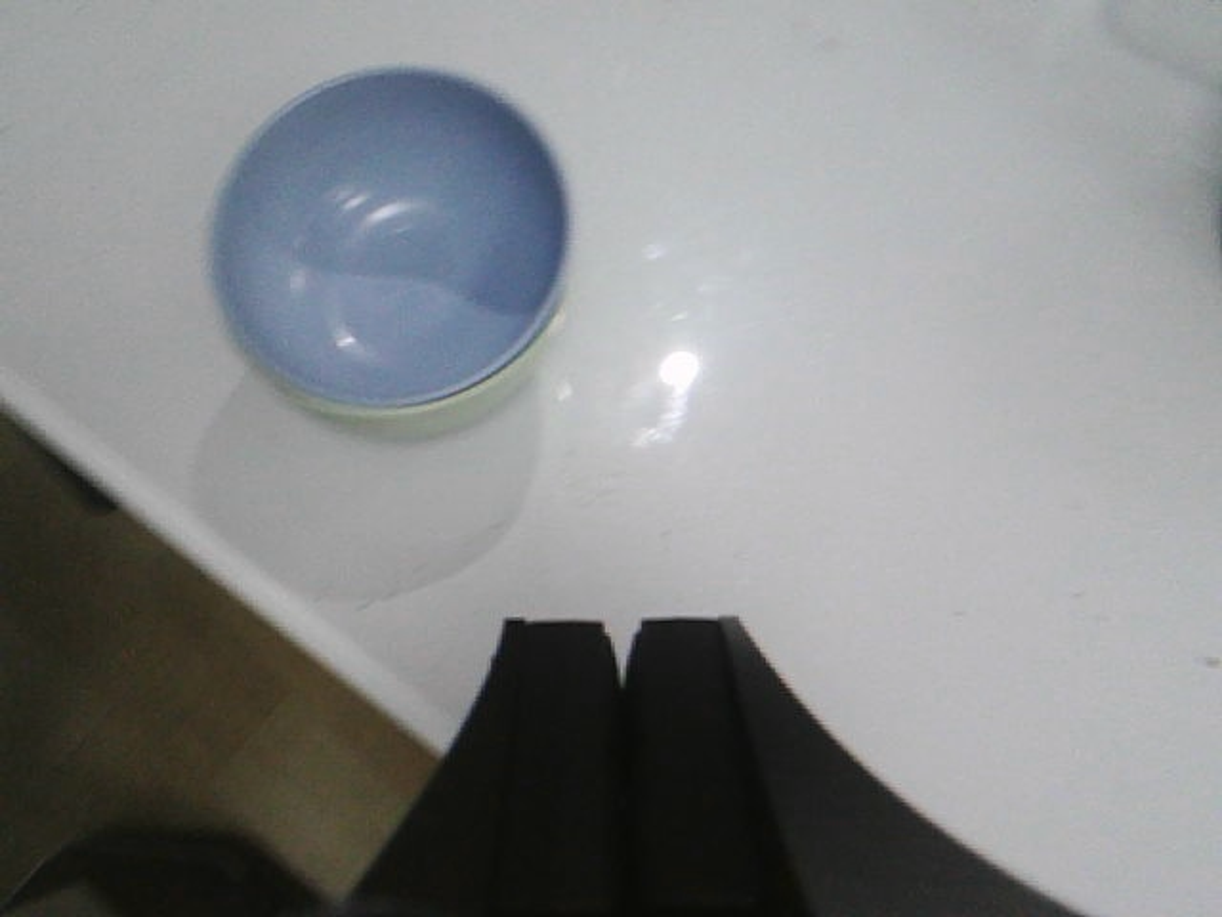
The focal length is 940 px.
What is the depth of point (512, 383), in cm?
37.3
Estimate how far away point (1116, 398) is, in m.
0.42
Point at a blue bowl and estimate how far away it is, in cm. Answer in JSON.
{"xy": [392, 228], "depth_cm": 41.0}
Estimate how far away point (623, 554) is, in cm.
37.8
